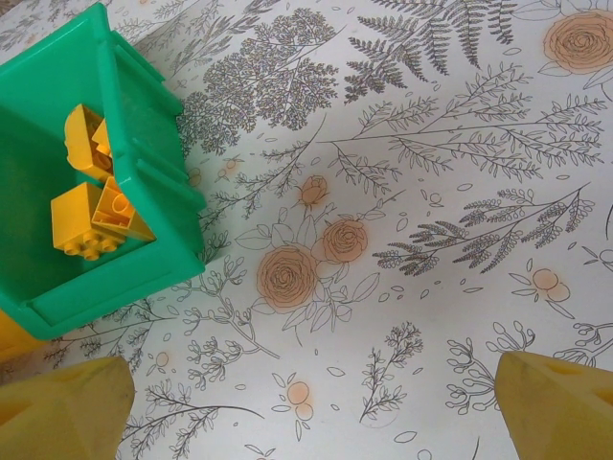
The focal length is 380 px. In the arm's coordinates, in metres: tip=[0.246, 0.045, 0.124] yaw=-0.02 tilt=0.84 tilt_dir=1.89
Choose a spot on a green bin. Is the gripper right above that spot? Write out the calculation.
Green bin: pixel (54, 292)
Spot straight below the gripper: (387, 366)
Gap right in the picture ≈ -0.183 m
Gap up in the picture ≈ 0.042 m
Picture right, in the arm's axes = (cos(yaw), sin(yaw)) = (cos(-0.02), sin(-0.02)) = (1.000, -0.020)
Picture up, in the arm's axes = (-sin(yaw), cos(yaw)) = (0.020, 1.000)
Move = gap right × picture right + gap up × picture up = -0.183 × (1.000, -0.020) + 0.042 × (0.020, 1.000) = (-0.182, 0.046) m
New position = tip + move = (0.246, 0.045) + (-0.182, 0.046) = (0.064, 0.091) m
Distance to move = √((-0.182)² + 0.046²) = 0.188 m
Lined up (within 0.02 m)? 0.188 ≥ 0.02, so no
